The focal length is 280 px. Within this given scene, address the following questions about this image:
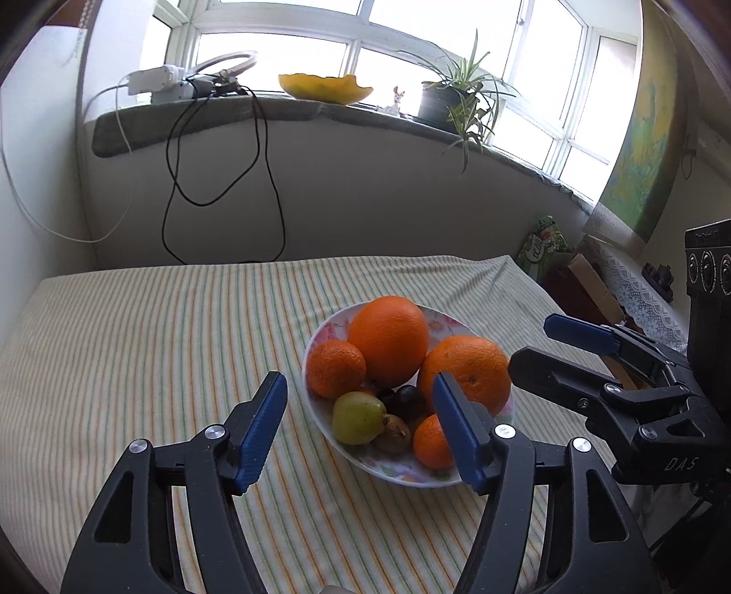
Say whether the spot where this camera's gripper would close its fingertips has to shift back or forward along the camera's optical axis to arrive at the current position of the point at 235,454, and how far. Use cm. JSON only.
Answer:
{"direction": "back", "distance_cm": 6.4}

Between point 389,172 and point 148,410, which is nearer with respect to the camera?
point 148,410

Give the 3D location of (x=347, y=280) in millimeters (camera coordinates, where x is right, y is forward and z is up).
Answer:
(-15, 340, 28)

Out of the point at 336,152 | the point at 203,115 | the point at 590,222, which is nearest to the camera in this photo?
the point at 203,115

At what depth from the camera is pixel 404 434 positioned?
6.44 inches

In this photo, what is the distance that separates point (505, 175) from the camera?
0.608 m

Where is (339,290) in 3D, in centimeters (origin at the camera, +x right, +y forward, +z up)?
(-2.4, 32.2, 1.5)

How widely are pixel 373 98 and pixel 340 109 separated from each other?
0.847 meters

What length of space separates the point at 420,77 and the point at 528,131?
2.932ft

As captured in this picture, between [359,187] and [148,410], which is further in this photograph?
[359,187]

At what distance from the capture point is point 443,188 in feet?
1.921

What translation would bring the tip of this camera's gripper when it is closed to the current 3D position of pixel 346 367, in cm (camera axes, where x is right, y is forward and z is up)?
(-0.8, 4.1, -0.5)

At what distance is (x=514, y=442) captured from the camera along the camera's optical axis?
0.065m

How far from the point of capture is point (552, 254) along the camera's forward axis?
71.9 cm

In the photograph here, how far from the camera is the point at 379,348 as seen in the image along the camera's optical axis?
196 mm

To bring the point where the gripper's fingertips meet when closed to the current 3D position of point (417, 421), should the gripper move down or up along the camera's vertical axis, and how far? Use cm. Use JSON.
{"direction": "down", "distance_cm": 4.8}

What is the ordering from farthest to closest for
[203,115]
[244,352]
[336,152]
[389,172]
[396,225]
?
[396,225]
[389,172]
[336,152]
[203,115]
[244,352]

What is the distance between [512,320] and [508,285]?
92mm

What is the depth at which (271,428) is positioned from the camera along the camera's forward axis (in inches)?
3.65

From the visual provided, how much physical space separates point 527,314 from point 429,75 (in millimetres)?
1279

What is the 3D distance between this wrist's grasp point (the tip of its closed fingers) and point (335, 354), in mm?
44

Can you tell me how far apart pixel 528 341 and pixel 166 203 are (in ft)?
2.028

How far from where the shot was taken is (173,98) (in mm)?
310

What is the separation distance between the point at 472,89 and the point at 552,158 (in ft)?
5.590

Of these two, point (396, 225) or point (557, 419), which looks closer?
point (557, 419)

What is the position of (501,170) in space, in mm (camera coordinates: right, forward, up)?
(363, 595, 342)

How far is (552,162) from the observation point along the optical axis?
1.529 meters
